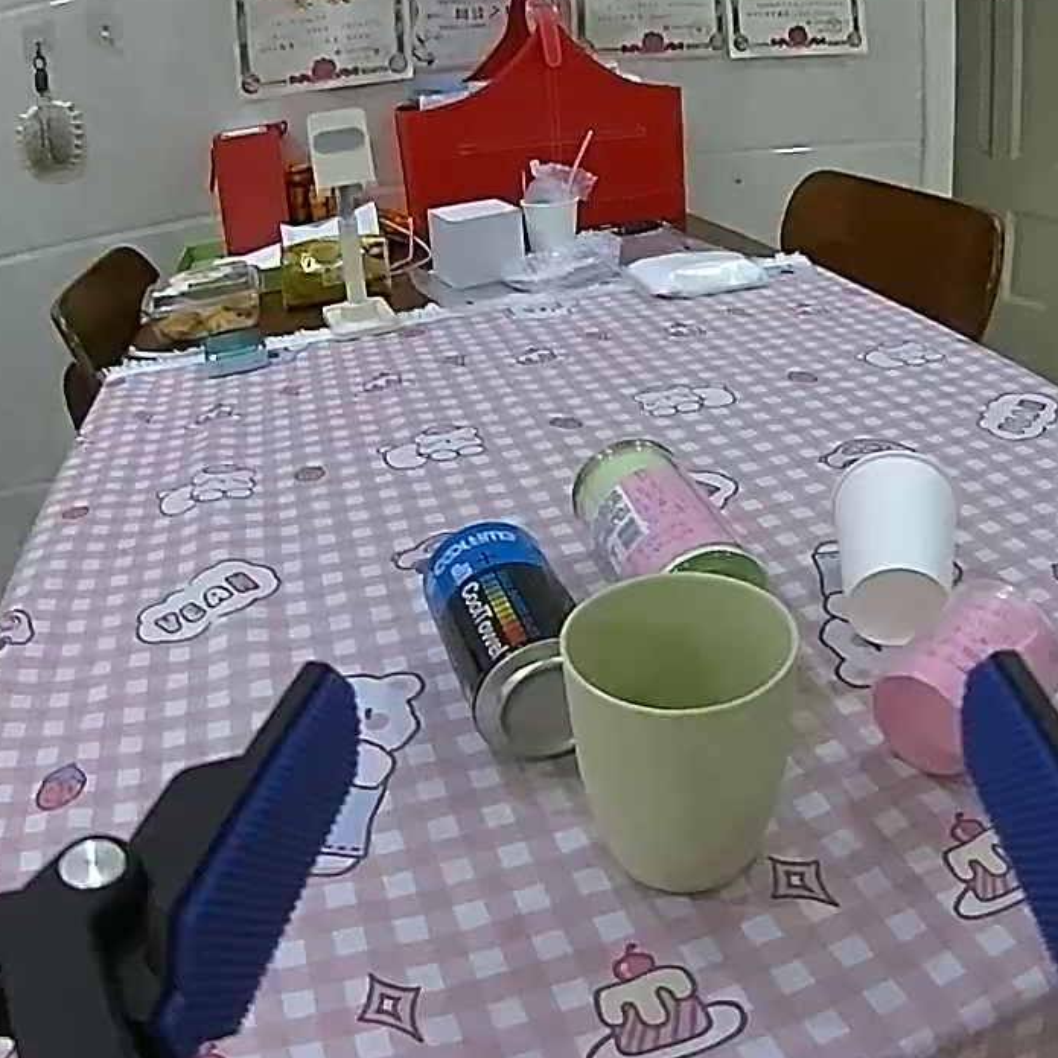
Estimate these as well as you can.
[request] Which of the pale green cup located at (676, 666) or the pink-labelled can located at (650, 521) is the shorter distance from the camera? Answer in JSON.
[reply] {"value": "pale green cup"}
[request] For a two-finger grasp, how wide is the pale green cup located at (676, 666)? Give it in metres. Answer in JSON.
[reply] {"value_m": 0.072}
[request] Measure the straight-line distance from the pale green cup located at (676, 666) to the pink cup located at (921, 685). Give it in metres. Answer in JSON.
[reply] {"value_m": 0.100}
